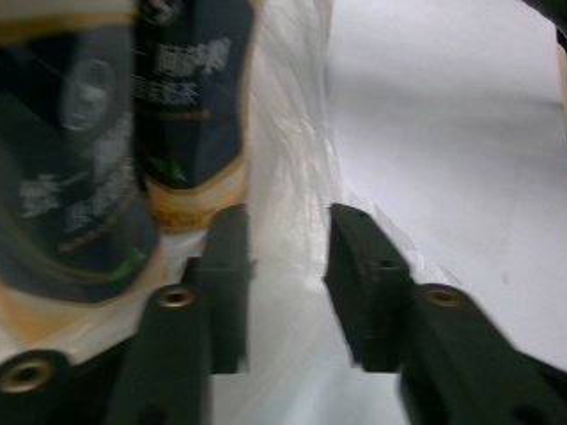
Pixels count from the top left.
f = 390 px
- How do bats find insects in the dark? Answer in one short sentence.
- Many bats make high-pitched calls and listen for the echoes.
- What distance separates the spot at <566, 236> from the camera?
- 0.204 metres
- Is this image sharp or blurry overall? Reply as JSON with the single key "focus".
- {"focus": "blurry"}
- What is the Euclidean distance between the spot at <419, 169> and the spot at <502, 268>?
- 0.066 metres
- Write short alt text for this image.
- Gripper near bottled drinks and clear plastic
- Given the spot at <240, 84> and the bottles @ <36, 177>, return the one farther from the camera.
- the spot at <240, 84>
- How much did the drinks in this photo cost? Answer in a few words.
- Can't tell from the photo.
